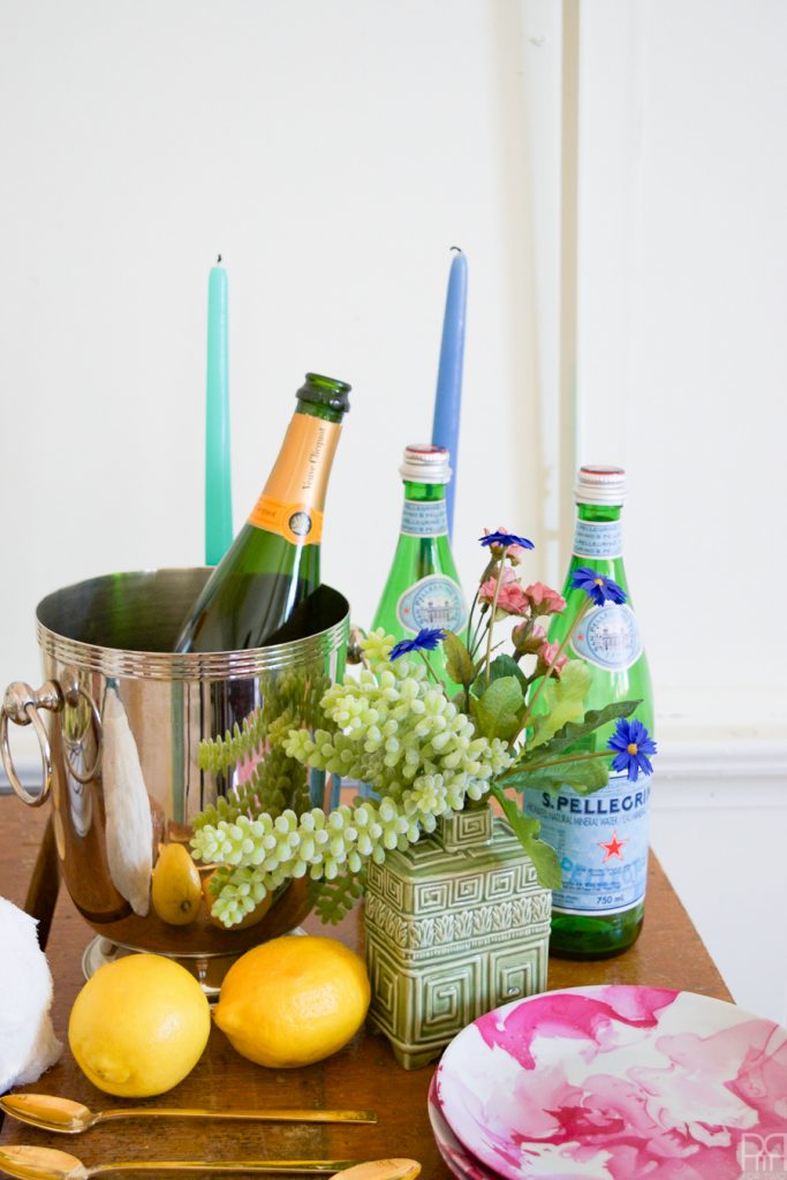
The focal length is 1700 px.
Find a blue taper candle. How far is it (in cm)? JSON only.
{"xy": [217, 422], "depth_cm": 111.7}
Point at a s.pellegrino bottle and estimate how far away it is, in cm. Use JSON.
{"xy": [619, 804], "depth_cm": 99.0}
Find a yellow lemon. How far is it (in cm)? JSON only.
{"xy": [293, 1000], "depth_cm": 88.8}
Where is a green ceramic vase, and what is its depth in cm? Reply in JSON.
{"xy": [453, 932], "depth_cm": 90.9}
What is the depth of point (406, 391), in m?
1.410
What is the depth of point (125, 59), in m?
1.315
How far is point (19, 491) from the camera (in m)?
1.395
